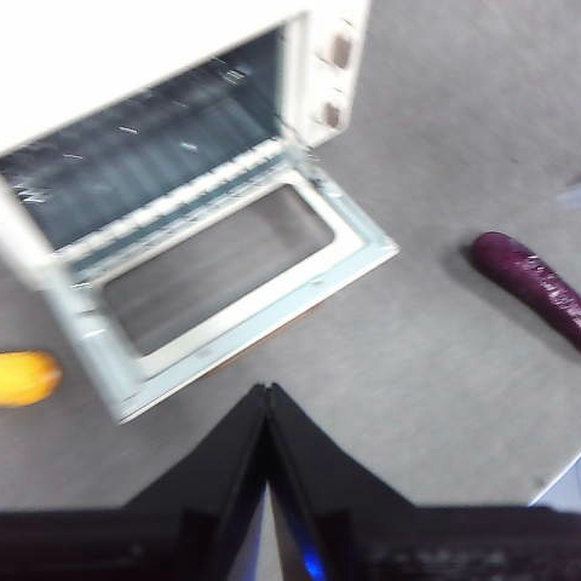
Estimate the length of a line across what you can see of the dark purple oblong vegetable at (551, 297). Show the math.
Actual size ≈ 3.5 cm
Edge pixels: (539, 313), (564, 282)
Apparent size = √((564 - 539)² + (313 - 282)²) = 40 px
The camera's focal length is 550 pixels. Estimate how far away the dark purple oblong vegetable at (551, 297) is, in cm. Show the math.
Depth = focal length · actual size / apparent size = 550 · 3.5 / 40 = 48.1 cm
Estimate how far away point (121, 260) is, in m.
0.53
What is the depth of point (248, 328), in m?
0.49
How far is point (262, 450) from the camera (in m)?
0.11
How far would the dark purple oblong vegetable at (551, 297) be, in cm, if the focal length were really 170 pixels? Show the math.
Depth = focal length · actual size / apparent size = 170 · 3.5 / 40 = 14.9 cm
